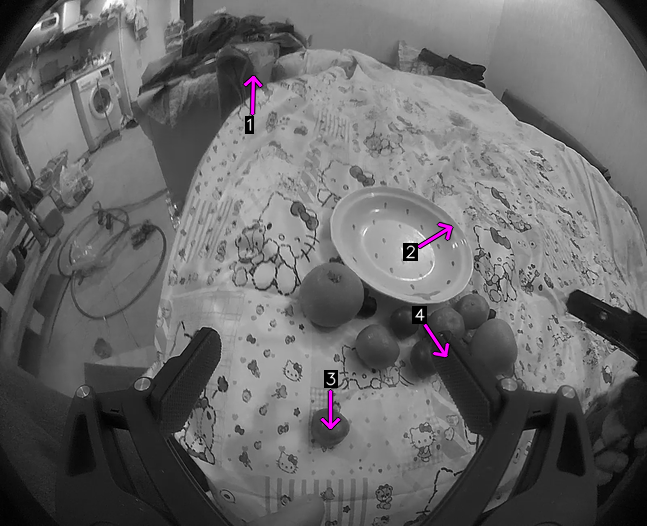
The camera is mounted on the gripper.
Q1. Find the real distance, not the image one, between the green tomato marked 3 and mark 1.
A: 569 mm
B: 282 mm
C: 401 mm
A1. A

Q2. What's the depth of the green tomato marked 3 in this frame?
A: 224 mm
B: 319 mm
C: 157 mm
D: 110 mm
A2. C

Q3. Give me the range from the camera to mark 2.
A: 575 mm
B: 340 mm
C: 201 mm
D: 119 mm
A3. B

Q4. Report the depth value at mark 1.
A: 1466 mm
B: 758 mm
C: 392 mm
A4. C

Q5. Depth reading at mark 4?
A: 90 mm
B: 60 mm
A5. A

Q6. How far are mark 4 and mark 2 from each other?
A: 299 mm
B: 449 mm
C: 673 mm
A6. A

